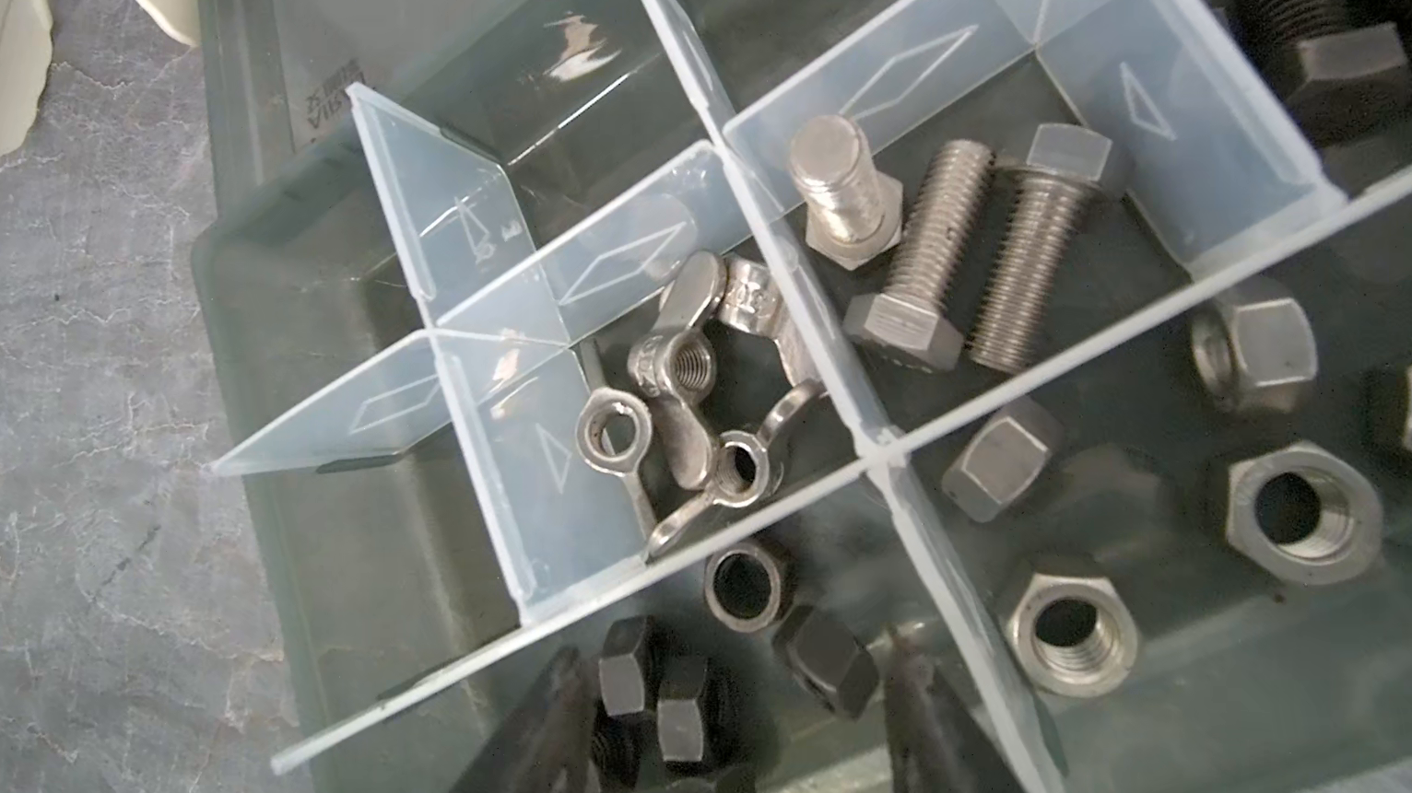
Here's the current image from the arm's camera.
The arm must reach the black hex nut at (824, 657), starting from the wide nut at (1303, 507); which direction across the image is that, right or left? left
If someone meant to list the wide nut at (1303, 507) and the black hex nut at (824, 657) from right to left but mistakenly went left to right, which would they name first, the black hex nut at (824, 657) or the wide nut at (1303, 507)? the black hex nut
If the photo were read like a map with north at the top, which of the black hex nut at (824, 657) or the wide nut at (1303, 507) would be further north? the wide nut
